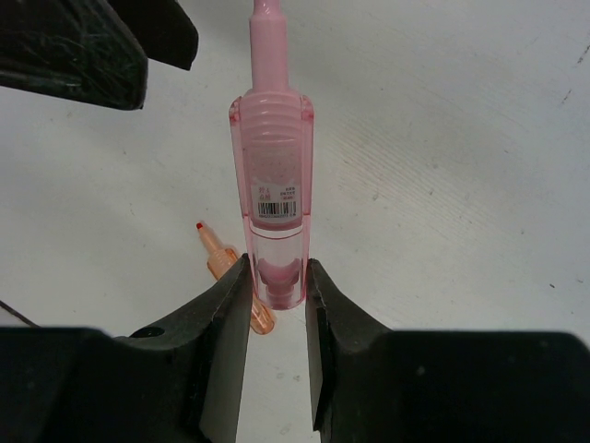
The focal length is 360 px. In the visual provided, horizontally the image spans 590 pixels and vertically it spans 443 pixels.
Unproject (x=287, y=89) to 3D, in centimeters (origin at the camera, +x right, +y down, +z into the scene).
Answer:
(-0.2, -4.1, 10.9)

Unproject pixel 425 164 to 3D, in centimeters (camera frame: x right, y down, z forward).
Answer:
(11.1, -5.3, 30.6)

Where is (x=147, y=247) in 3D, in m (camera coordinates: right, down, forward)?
(-0.140, 0.020, 0.342)

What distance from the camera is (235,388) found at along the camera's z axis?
104mm

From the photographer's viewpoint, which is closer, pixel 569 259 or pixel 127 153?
pixel 569 259

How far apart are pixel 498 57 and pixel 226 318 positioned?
31.8 cm

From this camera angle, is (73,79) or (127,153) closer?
(73,79)

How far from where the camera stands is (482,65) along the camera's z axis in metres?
0.295

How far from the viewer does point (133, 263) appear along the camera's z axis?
345 mm

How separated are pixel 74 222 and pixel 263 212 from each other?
30.5 centimetres

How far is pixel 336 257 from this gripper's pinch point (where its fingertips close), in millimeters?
177

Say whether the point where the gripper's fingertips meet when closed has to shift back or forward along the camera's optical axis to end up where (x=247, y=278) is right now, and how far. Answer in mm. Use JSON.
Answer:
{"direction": "back", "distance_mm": 24}

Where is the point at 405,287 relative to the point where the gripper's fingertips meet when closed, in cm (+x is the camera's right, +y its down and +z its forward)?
(10.2, 3.7, 16.6)

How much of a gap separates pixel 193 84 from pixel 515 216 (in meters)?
0.303

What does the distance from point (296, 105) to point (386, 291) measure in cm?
24.2

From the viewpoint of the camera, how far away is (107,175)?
34.2 centimetres

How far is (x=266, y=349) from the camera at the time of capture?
33.5 cm

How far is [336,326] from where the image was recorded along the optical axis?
3.11 inches

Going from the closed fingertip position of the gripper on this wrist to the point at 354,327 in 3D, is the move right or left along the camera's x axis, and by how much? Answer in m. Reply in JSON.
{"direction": "right", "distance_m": 0.019}

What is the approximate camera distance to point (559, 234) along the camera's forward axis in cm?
29.7

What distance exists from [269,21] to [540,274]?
1.014ft

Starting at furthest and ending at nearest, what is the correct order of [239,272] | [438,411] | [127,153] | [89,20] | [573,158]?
[127,153] → [573,158] → [239,272] → [89,20] → [438,411]

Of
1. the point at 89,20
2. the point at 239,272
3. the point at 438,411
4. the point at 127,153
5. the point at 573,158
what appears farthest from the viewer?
the point at 127,153

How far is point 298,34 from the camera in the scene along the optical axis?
311 mm

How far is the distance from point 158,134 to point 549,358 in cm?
35.0

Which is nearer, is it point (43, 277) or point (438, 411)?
point (438, 411)

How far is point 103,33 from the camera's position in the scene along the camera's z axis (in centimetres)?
7.4
